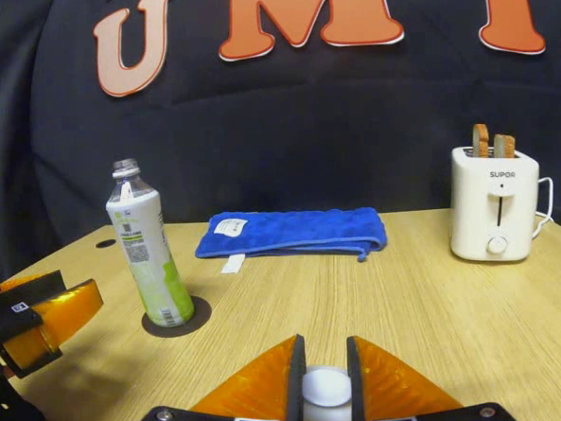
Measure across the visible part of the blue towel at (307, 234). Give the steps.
Physical size ~ 35.7 cm
Opposite edges: (204, 234), (385, 234)
Apparent size = 385 - 204 = 181 px
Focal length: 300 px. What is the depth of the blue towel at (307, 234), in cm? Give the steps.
Depth = focal length * physical size / apparent size = 300 * 35.7 / 181 = 59.2 cm
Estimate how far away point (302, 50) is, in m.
0.56
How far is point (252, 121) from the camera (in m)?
0.63
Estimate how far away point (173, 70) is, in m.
0.58
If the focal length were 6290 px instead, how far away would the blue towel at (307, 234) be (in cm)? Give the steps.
Depth = focal length * physical size / apparent size = 6290 * 35.7 / 181 = 1240.6 cm
